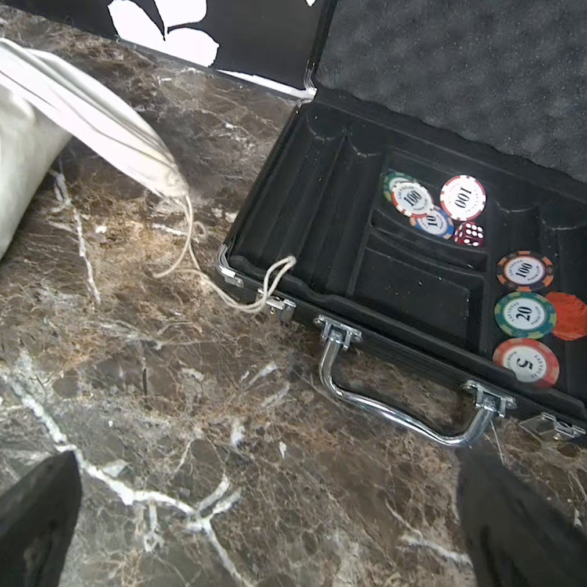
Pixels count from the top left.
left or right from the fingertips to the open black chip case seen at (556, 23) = right
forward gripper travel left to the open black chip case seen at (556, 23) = 28 centimeters
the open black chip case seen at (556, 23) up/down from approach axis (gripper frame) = up 10 centimeters
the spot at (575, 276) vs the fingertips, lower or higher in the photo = higher
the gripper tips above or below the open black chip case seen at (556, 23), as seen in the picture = below
